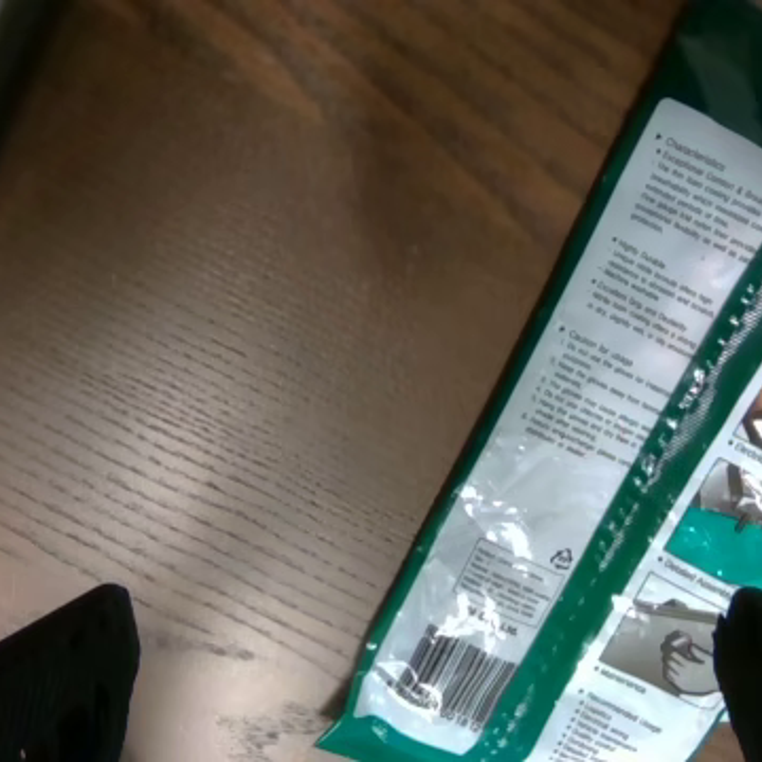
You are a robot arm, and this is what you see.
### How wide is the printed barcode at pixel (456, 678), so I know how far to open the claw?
3.6 centimetres

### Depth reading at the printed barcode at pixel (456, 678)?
25.1 centimetres

